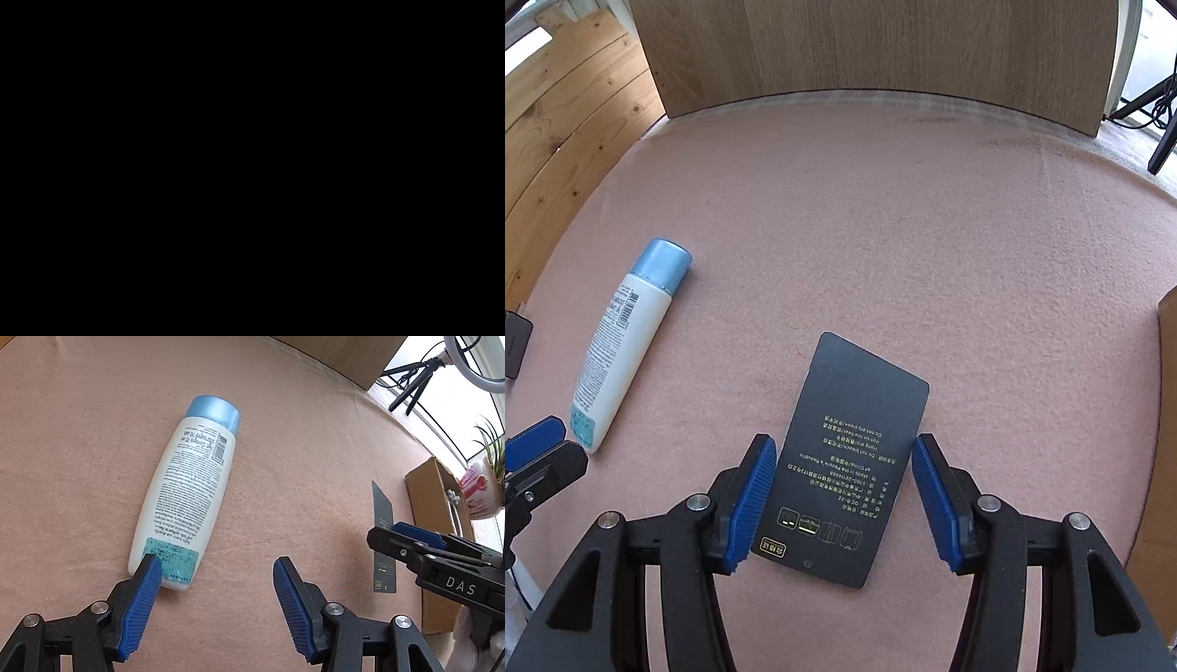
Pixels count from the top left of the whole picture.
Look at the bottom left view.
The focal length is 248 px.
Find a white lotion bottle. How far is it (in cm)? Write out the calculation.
Position in the image: (188, 489)
Endpoints: (151, 479), (221, 502)
Size in pixels = √((221 - 151)² + (502 - 479)²) = 74 px
Actual size ≈ 4.5 cm
Depth = focal length × actual size / size in pixels = 248 × 4.5 / 74 = 15.1 cm
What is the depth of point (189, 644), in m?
0.13
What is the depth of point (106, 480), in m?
0.15
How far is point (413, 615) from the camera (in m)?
0.20
